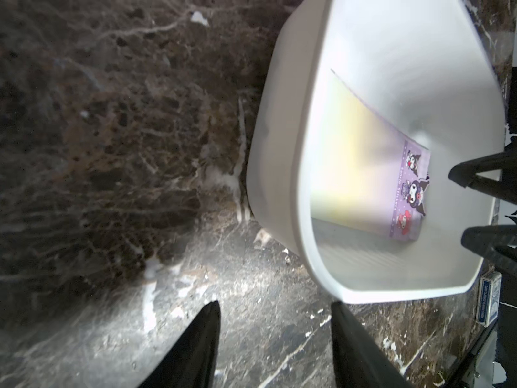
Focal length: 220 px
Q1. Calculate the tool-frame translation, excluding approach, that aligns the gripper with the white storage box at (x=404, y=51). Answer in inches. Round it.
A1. right: 4 in; up: 4 in

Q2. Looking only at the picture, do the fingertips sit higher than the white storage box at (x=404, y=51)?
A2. no

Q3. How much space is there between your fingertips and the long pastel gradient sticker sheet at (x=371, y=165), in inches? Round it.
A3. approx. 6 in

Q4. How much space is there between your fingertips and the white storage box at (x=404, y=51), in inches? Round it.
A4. approx. 7 in

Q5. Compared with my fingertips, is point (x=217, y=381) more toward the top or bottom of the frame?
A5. bottom

